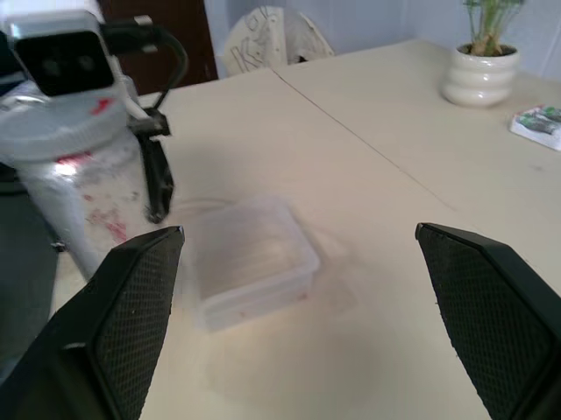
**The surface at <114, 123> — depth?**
17.3 cm

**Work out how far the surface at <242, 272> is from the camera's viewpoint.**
30.9 cm

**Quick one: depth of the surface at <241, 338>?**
25.9 cm

